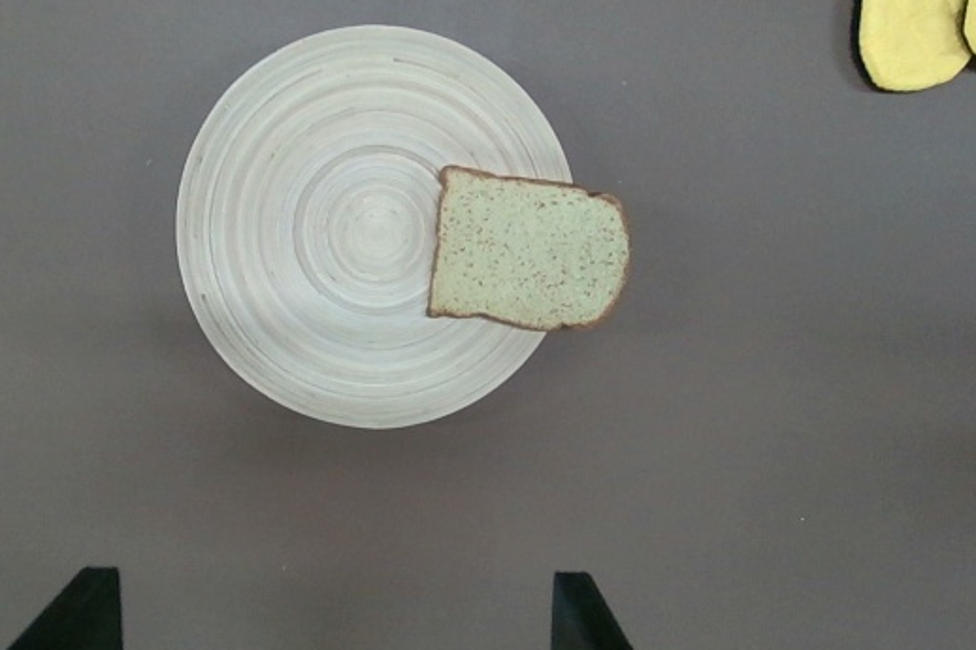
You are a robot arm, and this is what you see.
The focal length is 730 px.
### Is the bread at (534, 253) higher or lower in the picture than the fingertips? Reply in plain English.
The bread at (534, 253) is higher in the picture.

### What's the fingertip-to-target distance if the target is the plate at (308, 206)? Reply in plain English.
42.9 centimeters away.

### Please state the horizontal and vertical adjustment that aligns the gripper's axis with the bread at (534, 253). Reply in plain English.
11.8 centimeters to the right and 7.1 centimeters up in the end effector's frame.

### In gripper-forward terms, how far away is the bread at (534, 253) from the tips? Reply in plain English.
It's 37.8 centimeters.

